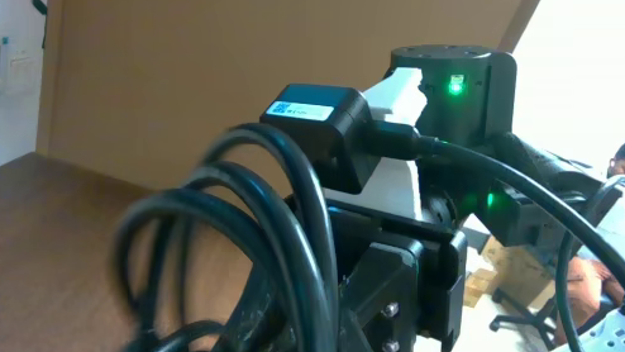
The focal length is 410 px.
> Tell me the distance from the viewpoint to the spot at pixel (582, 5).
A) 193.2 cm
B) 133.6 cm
A
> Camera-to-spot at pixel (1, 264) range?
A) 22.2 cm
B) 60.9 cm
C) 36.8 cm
B
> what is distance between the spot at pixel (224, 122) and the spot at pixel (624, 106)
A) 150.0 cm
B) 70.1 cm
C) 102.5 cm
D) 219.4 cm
D
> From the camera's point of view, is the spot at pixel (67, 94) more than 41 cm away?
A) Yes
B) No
A
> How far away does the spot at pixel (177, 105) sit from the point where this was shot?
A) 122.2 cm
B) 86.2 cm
B
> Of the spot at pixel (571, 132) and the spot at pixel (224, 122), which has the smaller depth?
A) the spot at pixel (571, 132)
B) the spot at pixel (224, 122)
B
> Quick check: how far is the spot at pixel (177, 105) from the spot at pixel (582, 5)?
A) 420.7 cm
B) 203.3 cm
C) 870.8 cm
B
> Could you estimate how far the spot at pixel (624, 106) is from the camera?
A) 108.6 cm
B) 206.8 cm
B
